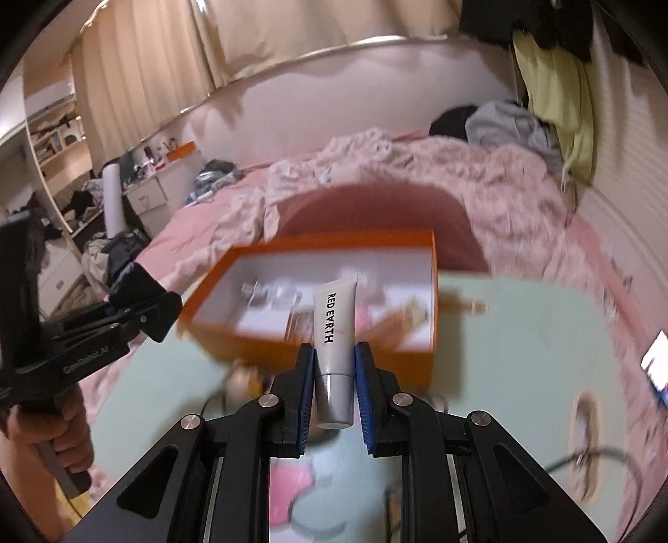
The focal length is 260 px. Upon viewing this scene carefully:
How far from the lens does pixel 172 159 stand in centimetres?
117.0

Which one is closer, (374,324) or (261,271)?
(374,324)

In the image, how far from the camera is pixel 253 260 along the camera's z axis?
309mm

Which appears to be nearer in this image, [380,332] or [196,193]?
[380,332]

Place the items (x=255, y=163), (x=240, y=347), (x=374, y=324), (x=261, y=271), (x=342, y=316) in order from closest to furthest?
(x=342, y=316) < (x=240, y=347) < (x=374, y=324) < (x=261, y=271) < (x=255, y=163)

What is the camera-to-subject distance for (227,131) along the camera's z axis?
1.23 m

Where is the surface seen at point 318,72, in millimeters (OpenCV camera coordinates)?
(-71, -1020, 926)

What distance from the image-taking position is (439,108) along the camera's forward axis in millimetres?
927

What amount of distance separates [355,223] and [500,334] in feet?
0.69

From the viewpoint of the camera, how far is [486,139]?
75.5 cm

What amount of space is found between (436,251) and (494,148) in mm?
810

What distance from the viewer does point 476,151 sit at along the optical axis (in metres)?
0.77

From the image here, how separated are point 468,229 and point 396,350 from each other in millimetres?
242

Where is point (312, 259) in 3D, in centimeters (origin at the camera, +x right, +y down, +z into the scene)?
(-2.3, -2.7, 28.2)

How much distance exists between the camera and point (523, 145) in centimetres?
64.1

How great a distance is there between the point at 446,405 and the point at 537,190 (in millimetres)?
682

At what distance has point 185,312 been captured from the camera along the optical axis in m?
0.23
